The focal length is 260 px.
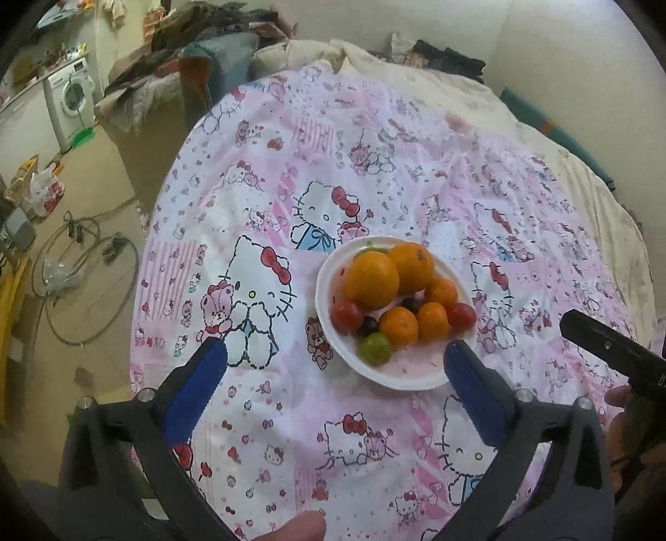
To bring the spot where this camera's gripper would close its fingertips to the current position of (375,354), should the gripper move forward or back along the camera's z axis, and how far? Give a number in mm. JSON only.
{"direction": "forward", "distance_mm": 100}

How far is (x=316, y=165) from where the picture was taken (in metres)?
0.40

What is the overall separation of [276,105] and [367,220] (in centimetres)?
29.5

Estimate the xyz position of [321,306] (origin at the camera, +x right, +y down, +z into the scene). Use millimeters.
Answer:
(-13, 39, 250)

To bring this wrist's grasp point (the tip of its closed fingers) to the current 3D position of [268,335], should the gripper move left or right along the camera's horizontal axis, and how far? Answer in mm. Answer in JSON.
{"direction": "left", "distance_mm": 58}

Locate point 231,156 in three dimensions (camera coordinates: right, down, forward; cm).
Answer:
(-15.8, -17.0, 34.7)

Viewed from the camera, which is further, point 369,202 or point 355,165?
point 355,165

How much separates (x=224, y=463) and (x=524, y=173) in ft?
3.01

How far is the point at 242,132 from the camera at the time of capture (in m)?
0.37

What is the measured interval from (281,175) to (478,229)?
34.2 cm

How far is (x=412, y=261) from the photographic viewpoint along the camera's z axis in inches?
10.97

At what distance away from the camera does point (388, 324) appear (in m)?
0.25

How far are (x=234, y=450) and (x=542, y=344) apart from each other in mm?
430

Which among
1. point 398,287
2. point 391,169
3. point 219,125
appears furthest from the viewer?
point 391,169

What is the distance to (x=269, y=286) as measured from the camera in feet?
0.80

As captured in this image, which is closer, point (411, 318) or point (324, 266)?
point (411, 318)

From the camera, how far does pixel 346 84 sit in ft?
1.88

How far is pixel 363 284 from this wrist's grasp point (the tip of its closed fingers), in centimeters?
12.4

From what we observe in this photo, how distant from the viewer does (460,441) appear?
0.20 metres

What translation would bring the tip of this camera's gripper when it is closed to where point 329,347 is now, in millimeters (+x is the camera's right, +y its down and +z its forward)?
(-4, 45, 115)

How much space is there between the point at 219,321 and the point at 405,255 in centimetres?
20.9

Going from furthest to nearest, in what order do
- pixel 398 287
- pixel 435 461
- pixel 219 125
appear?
pixel 219 125 → pixel 398 287 → pixel 435 461

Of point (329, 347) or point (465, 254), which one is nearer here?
point (329, 347)

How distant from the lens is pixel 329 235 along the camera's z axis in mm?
326

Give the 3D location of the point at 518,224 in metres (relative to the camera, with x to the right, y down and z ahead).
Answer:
(0.381, -0.088, 0.427)

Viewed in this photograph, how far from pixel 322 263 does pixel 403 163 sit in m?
0.29

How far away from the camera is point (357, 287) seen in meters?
0.25
